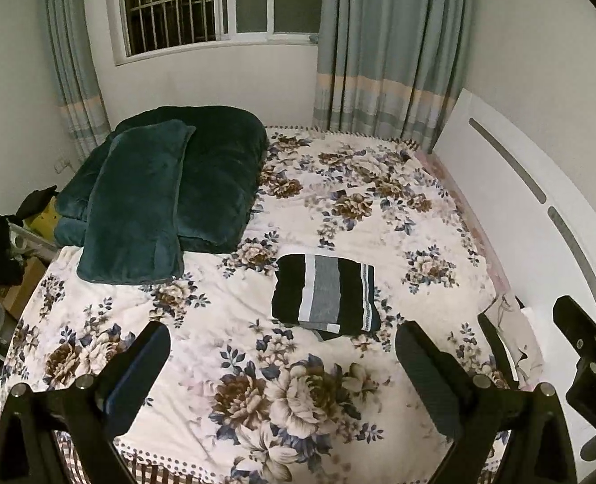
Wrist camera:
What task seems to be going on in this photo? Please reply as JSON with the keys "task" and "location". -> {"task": "folding or tidying cloth items", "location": "on a bed"}
What's the distance from my viewpoint to the spot at pixel (447, 91) (cm)? -> 130.6 centimeters
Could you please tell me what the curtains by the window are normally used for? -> Blocking light and giving privacy
Tell me by how much the spot at pixel (203, 154) is farther from the camera than the spot at pixel (347, 369). (Unit: cm) -> 30.8 centimeters
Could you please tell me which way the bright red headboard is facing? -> The headboard is white, not red; it faces the bed.
In this picture, how far from the camera is the spot at pixel (437, 127) (cm)? -> 146.4 centimeters
distance from camera to the bed seen at (235, 297) (cm)? -> 74.9 centimeters
